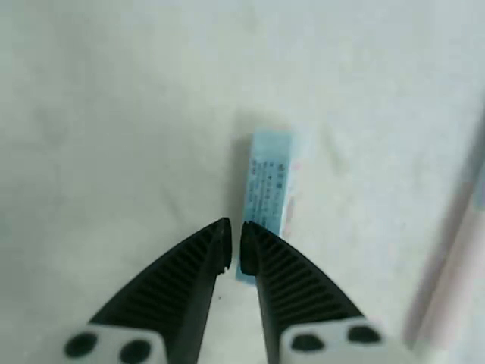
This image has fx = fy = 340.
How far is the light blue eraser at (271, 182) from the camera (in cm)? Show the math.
Actual size ≈ 1.6 cm
Edges: (247, 179), (287, 184)
Apparent size = √((287 − 247)² + (184 − 179)²) = 40 px
Distance = focal length × actual size / apparent size = 340 × 1.6 / 40 = 13.6 cm
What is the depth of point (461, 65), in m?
0.139
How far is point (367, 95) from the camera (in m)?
0.140
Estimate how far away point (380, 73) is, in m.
0.139
